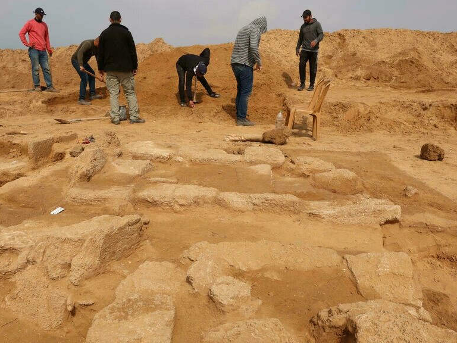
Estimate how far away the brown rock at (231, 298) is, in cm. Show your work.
Opposite edges: (209, 287), (261, 304)
Physical size ≈ 32.4 cm
Size in the image = √((261 − 209)² + (304 − 287)²) = 55 px
Focal length ≈ 350 px
Depth = focal length × physical size / size in the image = 350 × 32.4 / 55 = 206.2 cm
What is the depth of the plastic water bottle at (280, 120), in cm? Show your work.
Opposite edges: (280, 110), (279, 128)
Physical size ≈ 29.2 cm
Size in the image = √((280 − 279)² + (128 − 110)²) = 18 px
Depth = focal length × physical size / size in the image = 350 × 29.2 / 18 = 567.8 cm
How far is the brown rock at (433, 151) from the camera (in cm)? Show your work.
Opposite edges: (419, 153), (445, 153)
Physical size ≈ 33.3 cm
Size in the image = 445 − 419 = 26 px
Depth = focal length × physical size / size in the image = 350 × 33.3 / 26 = 448.3 cm
